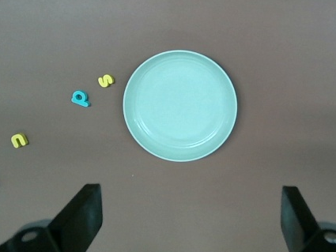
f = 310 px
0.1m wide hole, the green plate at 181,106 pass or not No.
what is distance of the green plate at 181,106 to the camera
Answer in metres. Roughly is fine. Roughly 0.55m.
